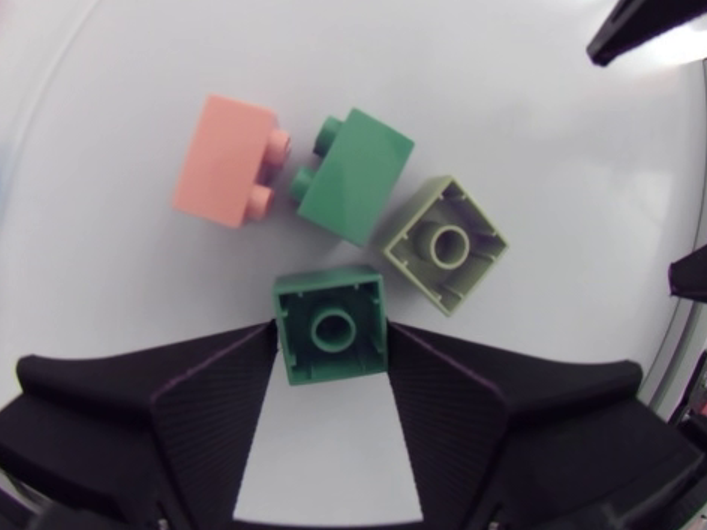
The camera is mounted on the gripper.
Compute the depth of the spot at (146, 280) in camera coordinates. Give it in inches.
Around 4.2 inches.
Give an estimate of the distance between the spot at (511, 17) and the spot at (370, 361). Give it in inches.
Around 6.0 inches.
Where in the image can you see any pale square brick?
(447, 244)
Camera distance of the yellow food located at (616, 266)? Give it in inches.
Not visible.
